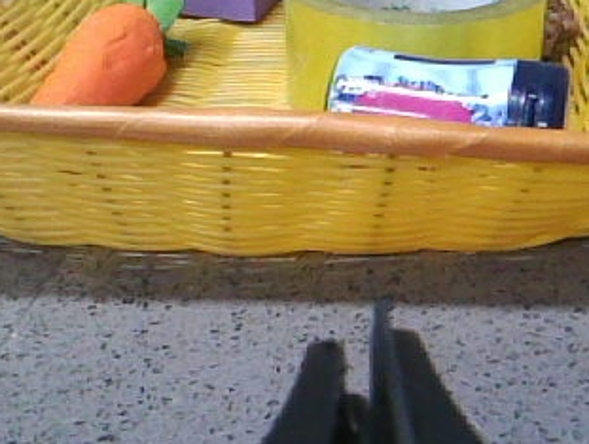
- does the yellow basket at column 319, row 186 exceed 0.65 m in distance from the camera
Return a boolean.
- false
- please estimate depth for the small bottle at column 449, row 88
- roughly 0.297 m
- Which is closer: the carrot at column 105, row 57, the spot at column 391, row 101?
- the spot at column 391, row 101
- Compared with the tape at column 415, row 27, is the spot at column 283, row 376 farther from the camera? Return a boolean.
- false
- Tell me the distance between the yellow basket at column 319, row 186 and the tape at column 415, row 27.
- roughly 0.103 m
- What's the camera depth reading for the spot at column 86, row 207?
- roughly 0.285 m
- What's the depth to the spot at column 131, row 29?
- roughly 0.396 m
- Length of the straight line joining the small bottle at column 449, row 88 and the carrot at column 105, row 57?
- roughly 0.150 m
